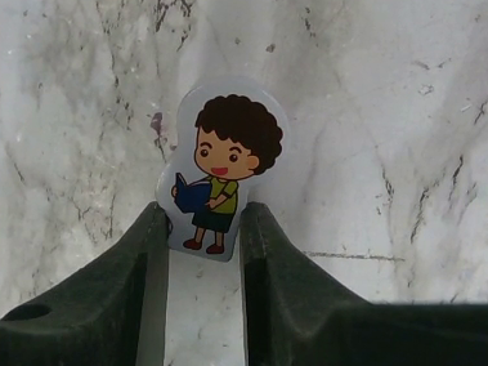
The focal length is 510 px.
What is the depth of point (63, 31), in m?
0.142
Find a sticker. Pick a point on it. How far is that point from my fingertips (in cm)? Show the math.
Where the fingertips would meet: at (207, 210), depth ≈ 14.9 cm
Sticker: at (232, 125), depth ≈ 13.1 cm
Forward = object depth − fingertip depth = 13.1 − 14.9 = -1.8 cm
Right of the fingertips ≈ 0.7 cm
Down from the fingertips ≈ -2.4 cm
Straight-line distance = √(forward² + right² + down²) = √((-1.8)² + 0.7² + (-2.4)²) = 3.1 cm
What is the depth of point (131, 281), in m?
0.089
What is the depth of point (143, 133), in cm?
14.8
